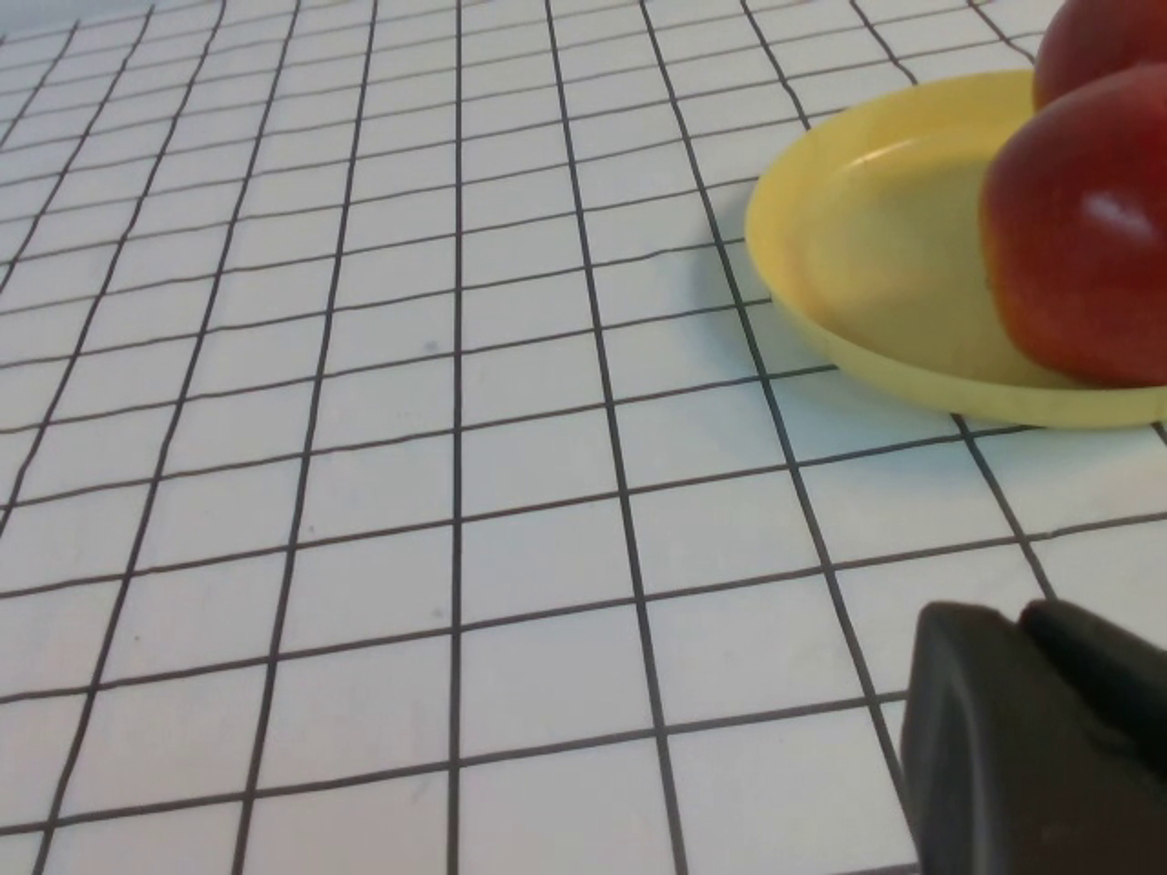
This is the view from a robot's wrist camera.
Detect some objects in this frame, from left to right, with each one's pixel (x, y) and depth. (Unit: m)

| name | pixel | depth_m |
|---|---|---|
| yellow plate | [865, 230] | 0.386 |
| red apple | [1073, 214] | 0.270 |

